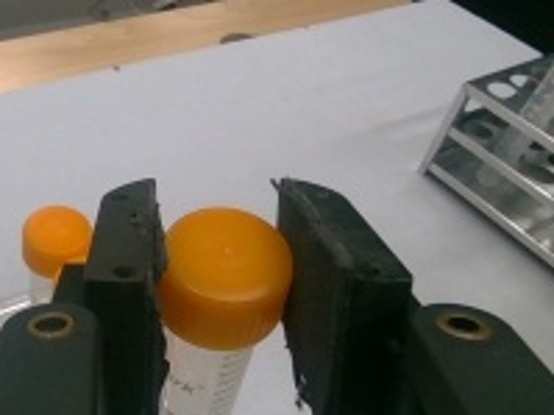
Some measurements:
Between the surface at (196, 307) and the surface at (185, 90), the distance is 38.1 centimetres.
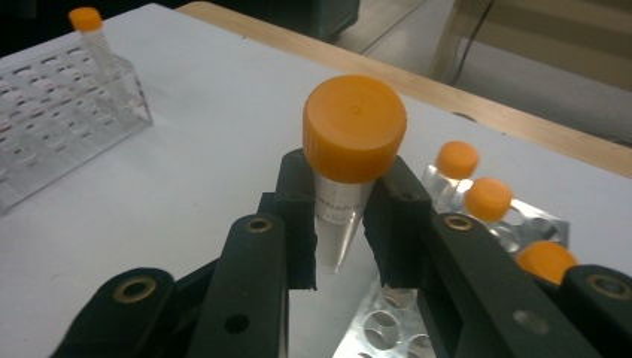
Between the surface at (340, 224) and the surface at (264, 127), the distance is 28.4 centimetres.
